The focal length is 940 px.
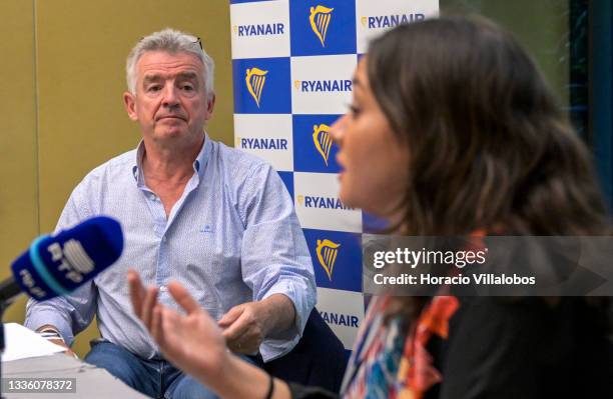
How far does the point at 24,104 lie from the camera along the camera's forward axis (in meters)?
4.64

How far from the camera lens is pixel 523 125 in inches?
53.9

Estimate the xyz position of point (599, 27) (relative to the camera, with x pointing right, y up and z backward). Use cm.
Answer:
(131, 77, -421)

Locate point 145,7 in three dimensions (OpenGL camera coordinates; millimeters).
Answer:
(-807, 966, -4719)

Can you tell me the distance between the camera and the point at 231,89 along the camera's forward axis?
4773 mm

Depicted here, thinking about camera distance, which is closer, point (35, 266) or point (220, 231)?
point (35, 266)

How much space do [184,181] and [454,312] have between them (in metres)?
1.98

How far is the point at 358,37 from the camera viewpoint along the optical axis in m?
3.66

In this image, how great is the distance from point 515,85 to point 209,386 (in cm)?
70

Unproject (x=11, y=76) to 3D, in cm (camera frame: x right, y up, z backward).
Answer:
(-145, 60, -461)

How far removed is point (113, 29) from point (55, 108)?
489 millimetres

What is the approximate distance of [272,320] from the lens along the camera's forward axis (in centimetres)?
281

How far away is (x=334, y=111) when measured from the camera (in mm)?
3764

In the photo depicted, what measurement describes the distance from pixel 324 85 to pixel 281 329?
1247 millimetres

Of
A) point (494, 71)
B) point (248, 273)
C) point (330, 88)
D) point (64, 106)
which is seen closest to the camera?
point (494, 71)

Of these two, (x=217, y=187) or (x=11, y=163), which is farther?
(x=11, y=163)

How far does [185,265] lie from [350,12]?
124cm

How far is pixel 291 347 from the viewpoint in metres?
2.98

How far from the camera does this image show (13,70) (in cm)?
461

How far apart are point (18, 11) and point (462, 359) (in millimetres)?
3792

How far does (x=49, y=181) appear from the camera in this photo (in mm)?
4719

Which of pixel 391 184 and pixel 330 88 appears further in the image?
pixel 330 88

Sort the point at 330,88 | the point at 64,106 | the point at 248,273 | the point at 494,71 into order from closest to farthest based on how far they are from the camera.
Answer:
the point at 494,71 → the point at 248,273 → the point at 330,88 → the point at 64,106
